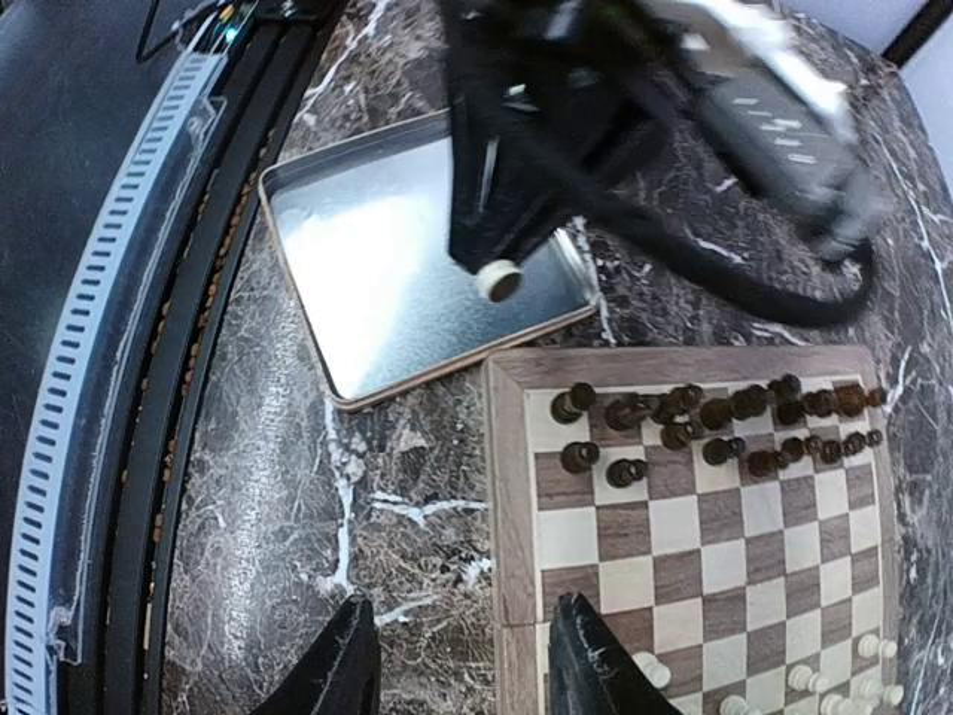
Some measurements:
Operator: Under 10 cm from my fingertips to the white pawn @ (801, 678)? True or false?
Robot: false
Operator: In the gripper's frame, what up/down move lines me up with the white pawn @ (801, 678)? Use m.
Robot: 0.180 m down
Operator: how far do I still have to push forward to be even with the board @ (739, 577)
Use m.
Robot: 0.104 m
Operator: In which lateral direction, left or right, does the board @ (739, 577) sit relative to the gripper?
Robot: right
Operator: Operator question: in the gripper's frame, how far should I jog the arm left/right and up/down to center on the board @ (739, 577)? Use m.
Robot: 0.156 m right, 0.129 m down
